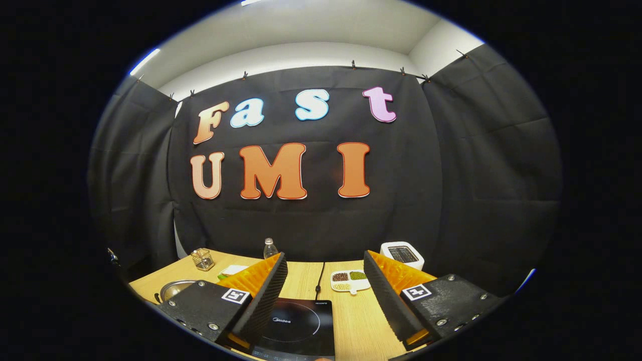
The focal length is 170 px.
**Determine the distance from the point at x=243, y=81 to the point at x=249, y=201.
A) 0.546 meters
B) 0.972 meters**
B)

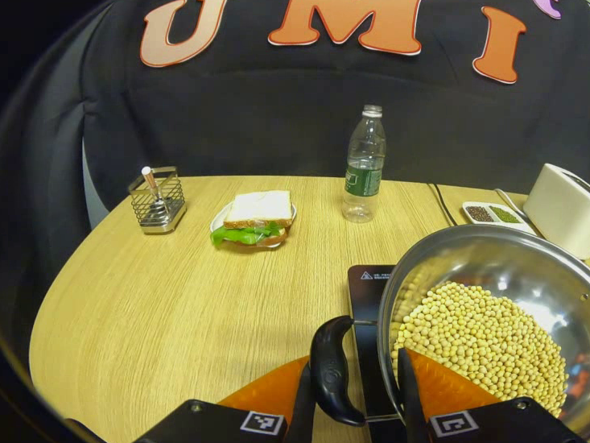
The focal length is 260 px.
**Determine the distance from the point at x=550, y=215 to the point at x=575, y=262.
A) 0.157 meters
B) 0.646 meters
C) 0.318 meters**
C)

